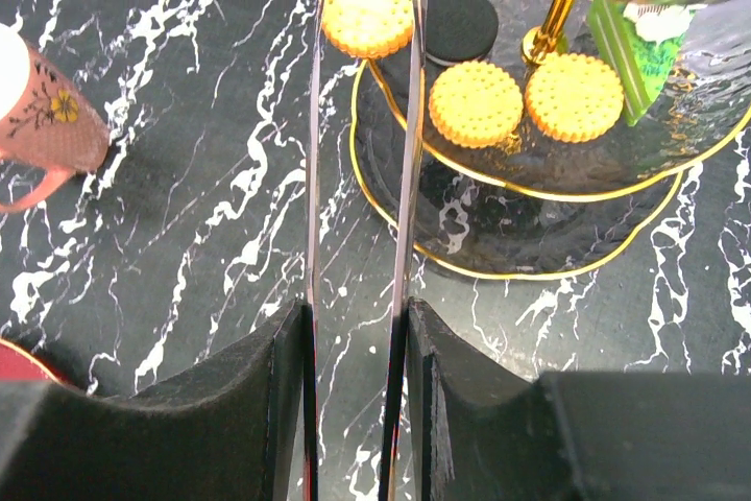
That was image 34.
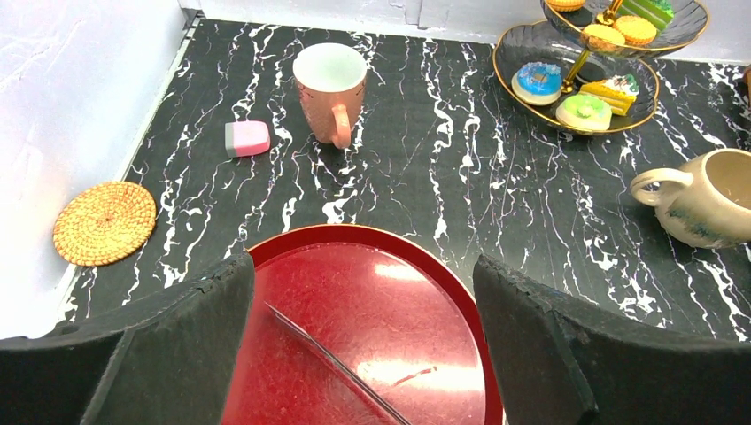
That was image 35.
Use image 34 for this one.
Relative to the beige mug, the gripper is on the right.
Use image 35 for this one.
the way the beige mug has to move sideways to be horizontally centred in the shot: left.
